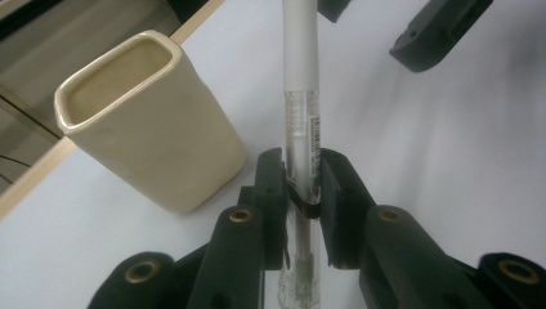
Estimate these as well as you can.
[request] What's the minimum gripper opening that fits around the cup? (Unit: millimeters) Roughly is fine. Digits only.
[reply] 77
[request] From the image, estimate how long the cup really is. (Unit: millimeters) Roughly is fine. Digits only.
[reply] 126
[request] For this image, determine the depth of the cup. (Unit: millimeters) Roughly is fine. Digits only.
[reply] 155
